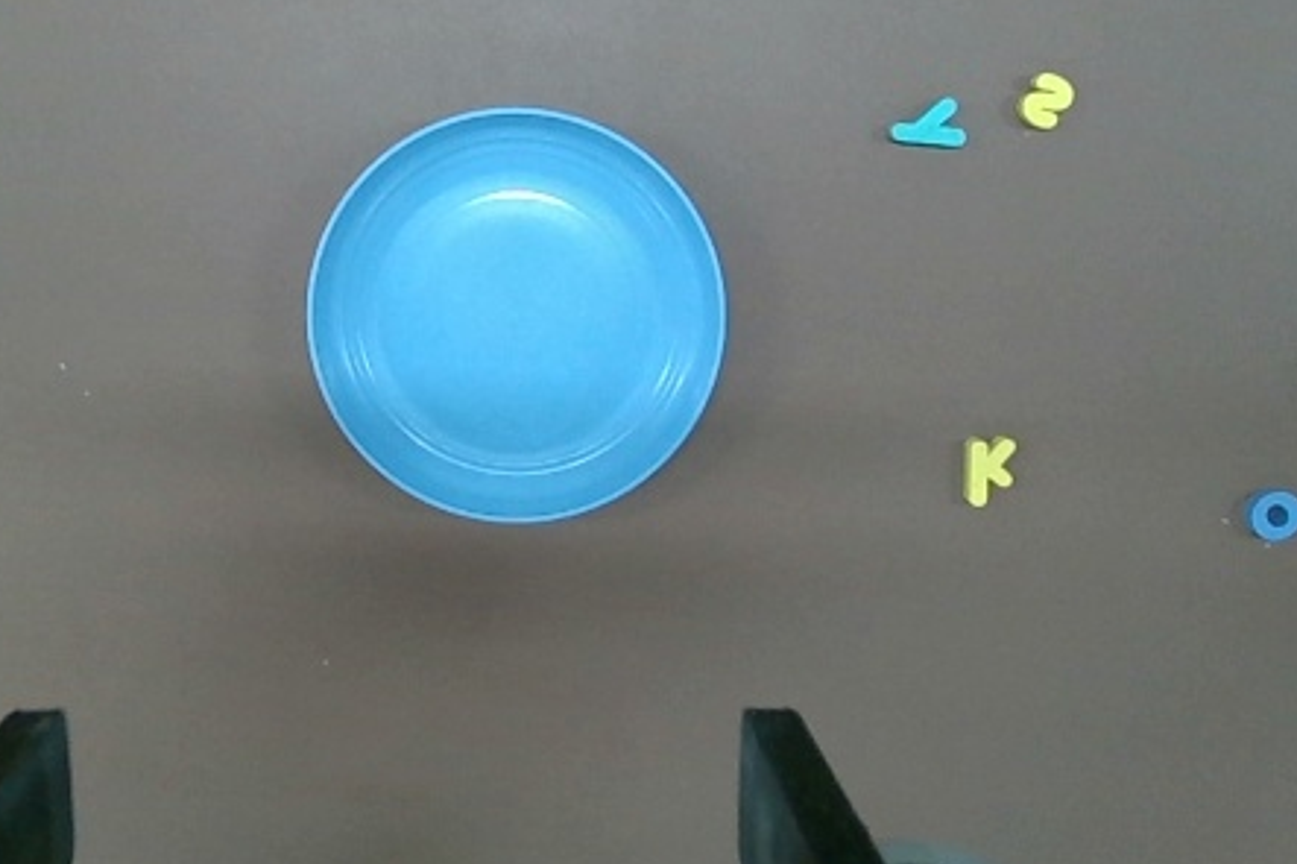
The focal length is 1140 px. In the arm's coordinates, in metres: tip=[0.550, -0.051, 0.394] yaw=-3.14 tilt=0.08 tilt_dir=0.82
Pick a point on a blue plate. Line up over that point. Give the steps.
Blue plate: pixel (513, 279)
Where the gripper would land: (505, 312)
Offset right in the picture ≈ 0.004 m
Offset up in the picture ≈ 0.016 m
Picture right, in the arm's axes = (cos(yaw), sin(yaw)) = (cos(-3.14), sin(-3.14)) = (-1.000, -0.002)
Picture up, in the arm's axes = (-sin(yaw), cos(yaw)) = (0.002, -1.000)
Move = offset right × picture right + offset up × picture up = 0.004 × (-1.000, -0.002) + 0.016 × (0.002, -1.000) = (-0.004, -0.016) m
Target = tip + move = (0.550, -0.051) + (-0.004, -0.016) = (0.546, -0.067) m
Distance to move = √((-0.004)² + (-0.016)²) = 0.016 m
Lined up already (within 0.02 m)? 0.016 < 0.02, so yes
